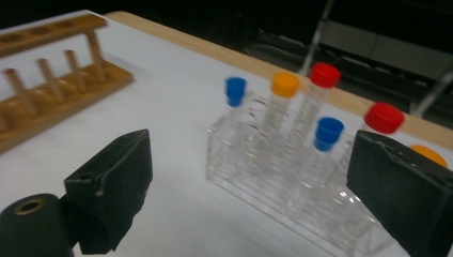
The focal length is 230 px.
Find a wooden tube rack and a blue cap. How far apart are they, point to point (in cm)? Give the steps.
Wooden tube rack: pixel (43, 104), depth: about 27.9 cm
Blue cap: pixel (330, 126), depth: about 15.8 cm
Difference in the image plane: about 29.4 cm
Depth difference = 27.9 - 15.8 = 12.1 cm
Straight-line distance = sqrt(difference in the image plane^2 + depth difference^2) = sqrt(29.4^2 + 12.1^2) = 31.8 cm
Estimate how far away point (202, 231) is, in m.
0.205
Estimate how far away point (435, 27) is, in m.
1.407
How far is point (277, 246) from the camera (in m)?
0.203
